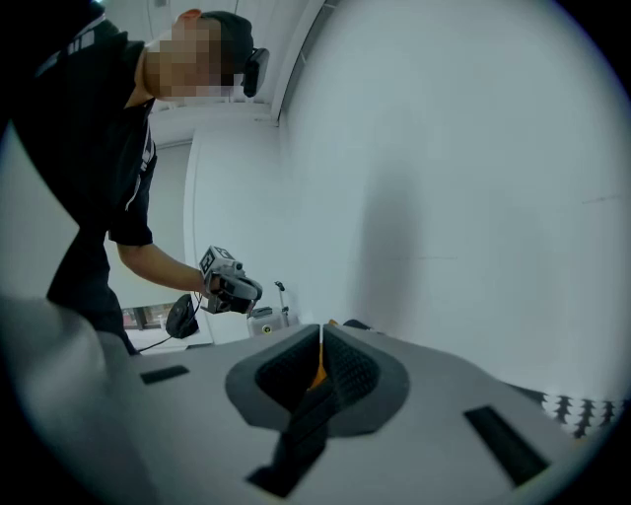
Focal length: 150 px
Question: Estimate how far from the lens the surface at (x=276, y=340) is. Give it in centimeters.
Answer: I'd say 7.6 cm.

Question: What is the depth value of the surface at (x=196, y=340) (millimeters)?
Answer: Depth: 1038 mm.

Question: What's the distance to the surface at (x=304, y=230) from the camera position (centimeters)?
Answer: Roughly 112.0 cm from the viewpoint.

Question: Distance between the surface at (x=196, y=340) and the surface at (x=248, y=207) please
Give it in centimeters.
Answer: Just about 140.2 cm.

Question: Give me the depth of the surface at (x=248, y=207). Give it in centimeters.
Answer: Approximately 138.4 cm.

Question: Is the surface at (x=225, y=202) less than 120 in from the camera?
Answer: Yes

